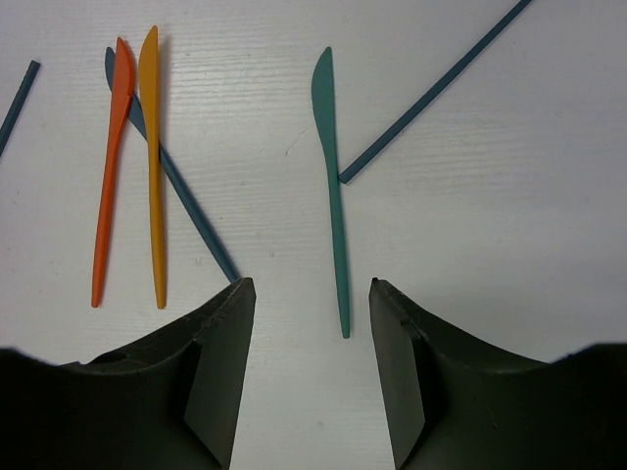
what is distance of the yellow-orange knife at (152, 165) to the camera
Answer:
Around 10.1 inches.
What's the as-the-crow-flies distance from the spot at pixel (298, 159) to the teal knife at (334, 196)?
Answer:
About 1.3 inches apart.
Could you work out the distance between the spot at pixel (482, 91) and the dark stick at (432, 93)?
Answer:
They're about 1.2 inches apart.
Is the spot at pixel (348, 117) nearer than 5.4 inches to the camera or not? Reply YES or NO.
Answer:
NO.
i need the depth for the dark stick at (432, 93)
Answer:
Roughly 9.2 inches from the viewpoint.
Give the range difference of the red-orange knife at (110, 165) relative to the spot at pixel (194, 371).
Answer:
7.2 inches behind.
dist the red-orange knife at (110, 165) to the yellow-orange knife at (152, 165)?
Answer:
approx 1.2 inches
If I drew a straight line from the spot at pixel (194, 371) to the spot at pixel (348, 117), how long would it be?
Answer:
Just about 7.9 inches.
